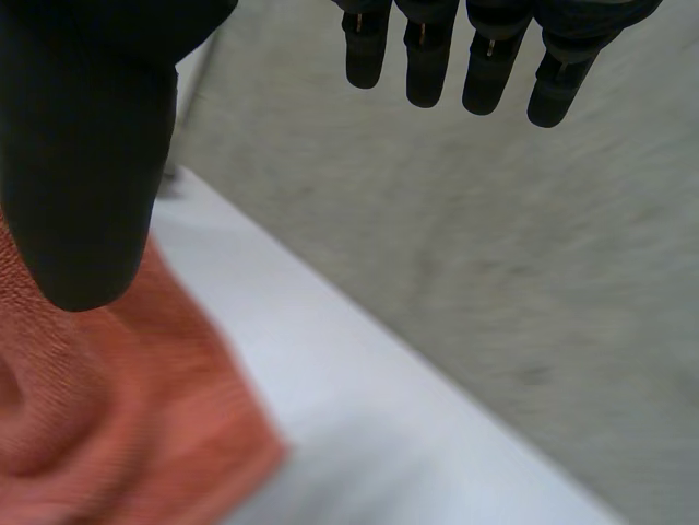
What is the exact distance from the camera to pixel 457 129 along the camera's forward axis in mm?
556

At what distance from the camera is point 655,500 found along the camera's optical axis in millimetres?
432

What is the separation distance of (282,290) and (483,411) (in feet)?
0.95

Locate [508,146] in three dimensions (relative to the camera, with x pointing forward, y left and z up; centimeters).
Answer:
(52.0, -19.7, 13.7)

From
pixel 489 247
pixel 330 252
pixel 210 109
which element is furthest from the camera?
pixel 210 109

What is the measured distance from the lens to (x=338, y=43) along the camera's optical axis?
0.67m

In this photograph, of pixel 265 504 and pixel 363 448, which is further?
pixel 363 448

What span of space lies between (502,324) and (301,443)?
0.31 m

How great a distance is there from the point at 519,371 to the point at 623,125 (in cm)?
29.5

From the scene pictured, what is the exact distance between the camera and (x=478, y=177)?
1.769 ft

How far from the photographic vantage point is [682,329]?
1.389 ft

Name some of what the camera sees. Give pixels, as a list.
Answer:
- towel (99,439)

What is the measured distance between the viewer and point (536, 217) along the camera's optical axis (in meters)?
0.50

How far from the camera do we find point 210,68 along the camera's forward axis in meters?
0.84

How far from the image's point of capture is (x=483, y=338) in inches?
20.92

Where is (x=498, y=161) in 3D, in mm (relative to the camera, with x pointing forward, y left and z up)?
(526, -187, 120)

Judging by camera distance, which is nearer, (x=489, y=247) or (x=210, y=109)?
(x=489, y=247)

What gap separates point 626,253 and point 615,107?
15.7 cm
